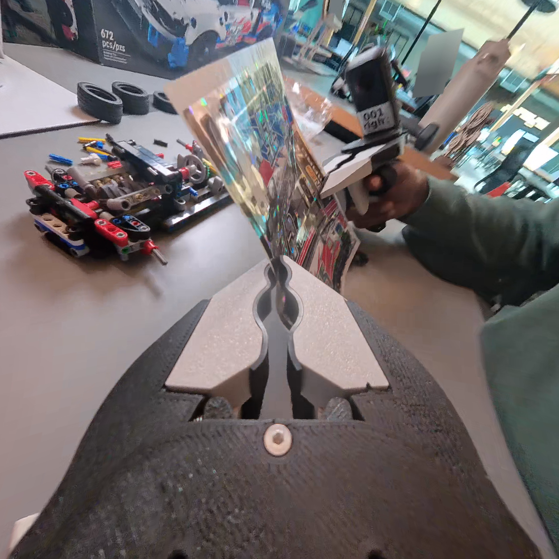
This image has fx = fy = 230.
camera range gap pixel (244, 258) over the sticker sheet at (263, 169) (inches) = 4.0
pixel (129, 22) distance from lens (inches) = 14.8
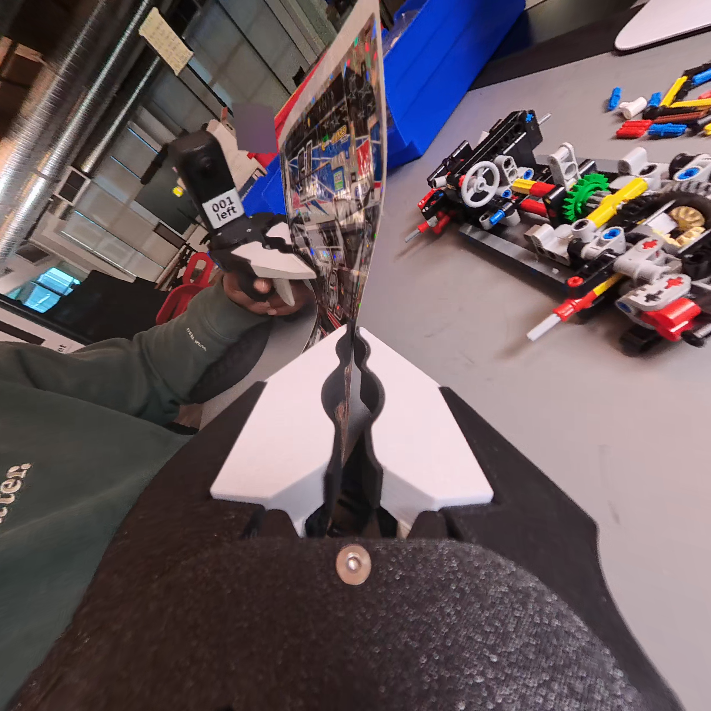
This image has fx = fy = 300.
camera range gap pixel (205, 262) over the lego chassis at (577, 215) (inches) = 42.5
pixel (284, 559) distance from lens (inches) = 2.0
